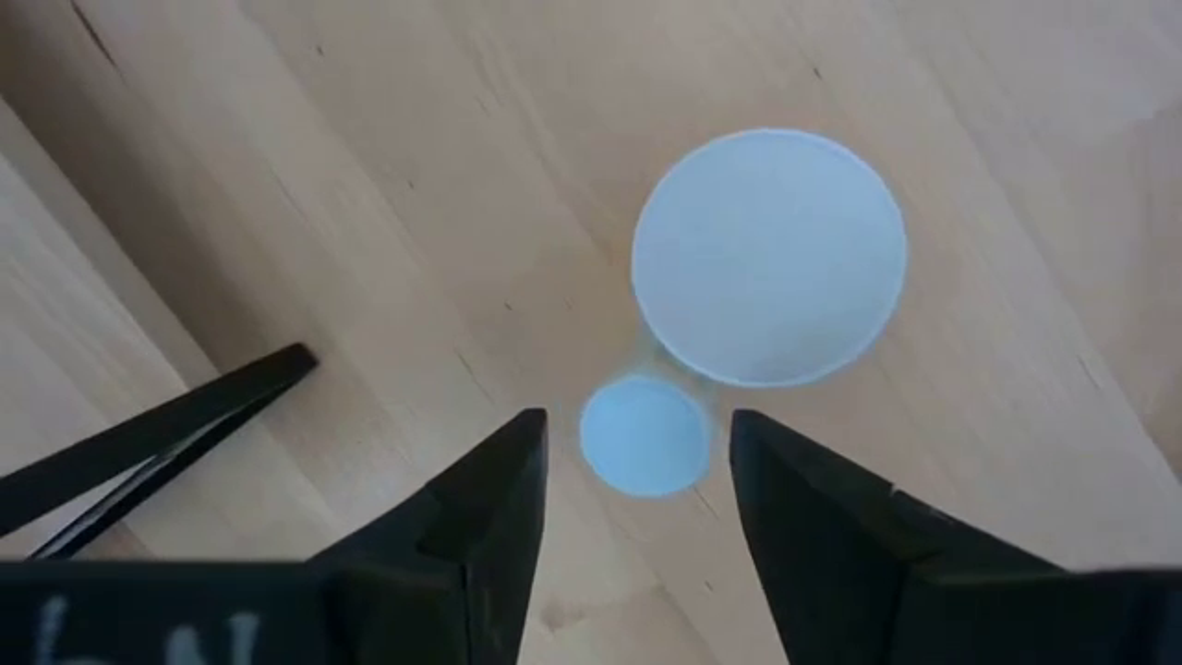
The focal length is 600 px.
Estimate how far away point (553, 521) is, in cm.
20.3
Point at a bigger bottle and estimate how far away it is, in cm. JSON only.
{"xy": [771, 257], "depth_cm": 10.1}
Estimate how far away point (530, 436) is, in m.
0.088
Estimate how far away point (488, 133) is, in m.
0.173
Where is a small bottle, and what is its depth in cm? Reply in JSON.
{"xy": [643, 438], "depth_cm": 11.9}
